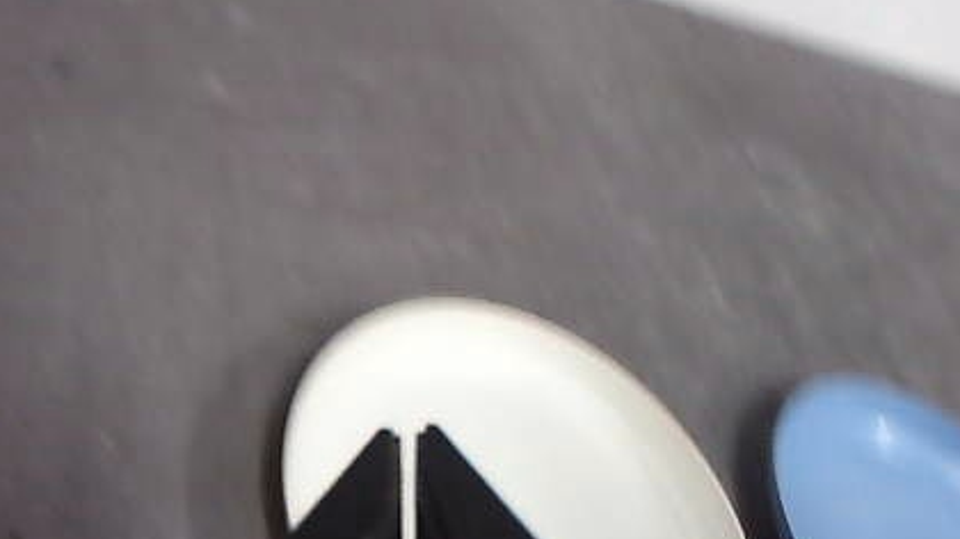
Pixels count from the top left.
| the white plate @ <572, 441> distance (gripper tips) | 35 centimeters. |
